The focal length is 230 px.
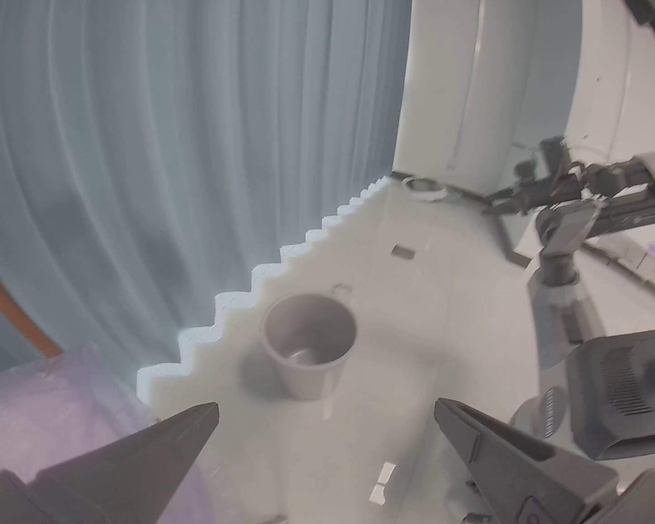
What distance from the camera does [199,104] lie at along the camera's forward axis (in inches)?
19.09

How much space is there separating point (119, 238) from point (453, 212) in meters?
1.99

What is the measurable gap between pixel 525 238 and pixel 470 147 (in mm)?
1134

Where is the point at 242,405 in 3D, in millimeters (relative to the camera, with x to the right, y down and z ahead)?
(-227, 378, 528)

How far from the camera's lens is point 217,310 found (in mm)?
794

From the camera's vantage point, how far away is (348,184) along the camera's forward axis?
4.688 feet

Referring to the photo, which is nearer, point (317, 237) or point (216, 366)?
point (216, 366)

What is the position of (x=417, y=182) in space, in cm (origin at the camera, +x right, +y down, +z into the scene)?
(82.0, -74.2, 204.0)

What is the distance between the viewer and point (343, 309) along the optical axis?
560 mm

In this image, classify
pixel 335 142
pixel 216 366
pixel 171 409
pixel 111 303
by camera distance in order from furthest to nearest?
pixel 335 142
pixel 216 366
pixel 171 409
pixel 111 303

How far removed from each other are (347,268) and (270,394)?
2.103 ft

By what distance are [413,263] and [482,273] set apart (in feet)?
1.28

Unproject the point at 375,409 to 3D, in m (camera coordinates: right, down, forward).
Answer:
(0.130, 0.392, 0.544)

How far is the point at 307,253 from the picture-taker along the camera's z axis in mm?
1140

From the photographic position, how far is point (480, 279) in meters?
1.05

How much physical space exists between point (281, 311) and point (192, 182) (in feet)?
1.42

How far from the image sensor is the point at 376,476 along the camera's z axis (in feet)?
1.32

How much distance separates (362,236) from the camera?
4.279ft

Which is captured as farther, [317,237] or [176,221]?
[317,237]

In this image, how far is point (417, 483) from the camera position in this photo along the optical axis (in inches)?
15.13

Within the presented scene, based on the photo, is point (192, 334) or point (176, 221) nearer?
point (176, 221)

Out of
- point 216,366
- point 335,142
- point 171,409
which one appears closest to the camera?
point 171,409

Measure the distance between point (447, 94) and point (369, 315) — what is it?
6.722 ft
